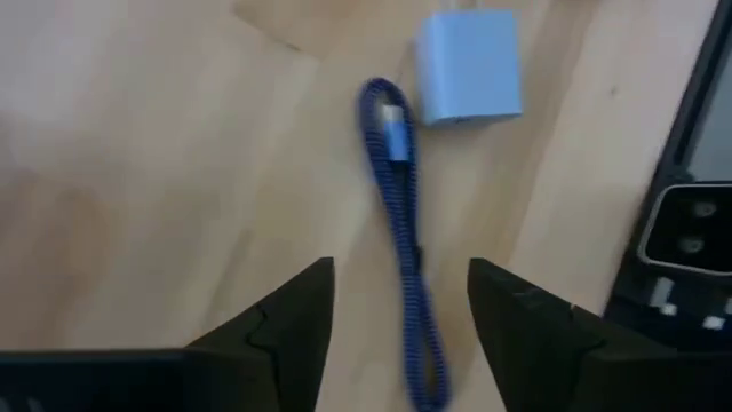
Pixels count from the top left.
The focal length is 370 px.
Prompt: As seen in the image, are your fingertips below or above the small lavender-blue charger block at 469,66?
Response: below

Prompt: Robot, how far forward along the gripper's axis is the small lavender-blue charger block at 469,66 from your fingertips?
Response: 70 mm

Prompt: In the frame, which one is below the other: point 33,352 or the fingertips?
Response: point 33,352

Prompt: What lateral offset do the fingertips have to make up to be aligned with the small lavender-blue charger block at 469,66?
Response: right by 32 mm

